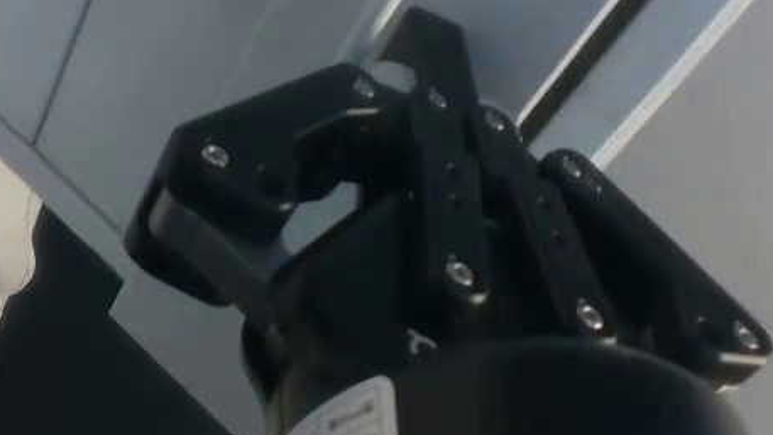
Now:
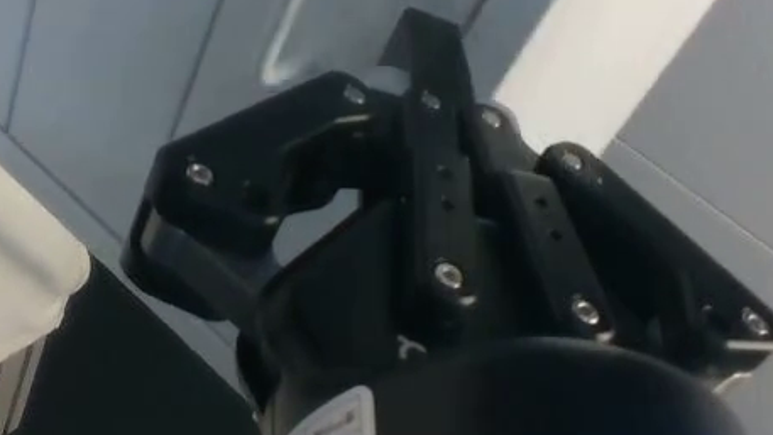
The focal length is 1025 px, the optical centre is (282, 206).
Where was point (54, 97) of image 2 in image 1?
[96, 112]
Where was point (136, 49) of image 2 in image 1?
[198, 72]
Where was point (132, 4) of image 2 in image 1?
[200, 26]
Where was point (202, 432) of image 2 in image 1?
[134, 434]
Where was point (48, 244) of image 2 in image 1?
out of view
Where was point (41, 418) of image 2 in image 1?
out of view
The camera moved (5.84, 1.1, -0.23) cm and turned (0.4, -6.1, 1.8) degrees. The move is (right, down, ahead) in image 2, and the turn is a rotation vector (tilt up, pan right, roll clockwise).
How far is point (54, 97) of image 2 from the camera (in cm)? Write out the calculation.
Match in image 1: (96, 112)
Lens distortion: small
Corrected for the turn = (96, 112) rotated by (-0.4, 6.1, -1.8) degrees = (204, 125)
Disparity in x = 204 - 54 = 150 px
Pixels from centre = 204 - 282 = -78 px
Depth = (focal length × move right - pixels from centre × move ahead) / disparity = (1025 × 5.84 - (-78) × (-0.23)) / 150 = (5986 - 17.94) / 150 = 5968.06 / 150 = 39.8 cm
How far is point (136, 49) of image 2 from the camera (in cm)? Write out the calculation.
Match in image 1: (198, 72)
Lens distortion: small
Corrected for the turn = (198, 72) rotated by (-0.4, 6.1, -1.8) degrees = (303, 81)
Disparity in x = 303 - 136 = 167 px
Pixels from centre = 303 - 282 = 21 px
Depth = (focal length × move right - pixels from centre × move ahead) / disparity = (1025 × 5.84 - 21 × (-0.23)) / 167 = (5986 - (-4.83)) / 167 = 5990.83 / 167 = 35.9 cm
